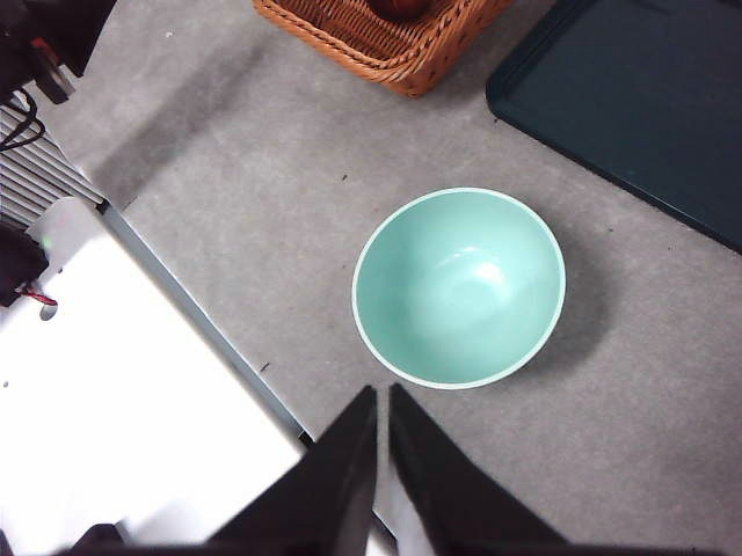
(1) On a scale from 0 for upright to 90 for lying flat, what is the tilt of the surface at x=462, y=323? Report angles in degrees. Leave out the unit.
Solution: 88
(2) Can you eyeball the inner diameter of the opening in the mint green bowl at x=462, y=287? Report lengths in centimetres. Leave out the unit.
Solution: 11
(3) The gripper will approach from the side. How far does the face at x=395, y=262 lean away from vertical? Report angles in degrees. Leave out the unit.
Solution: 35
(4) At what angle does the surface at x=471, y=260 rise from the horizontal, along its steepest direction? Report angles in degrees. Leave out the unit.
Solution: 19
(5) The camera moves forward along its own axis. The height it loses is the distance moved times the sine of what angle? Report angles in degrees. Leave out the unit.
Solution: 61
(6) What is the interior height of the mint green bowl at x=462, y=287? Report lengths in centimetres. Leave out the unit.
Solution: 4
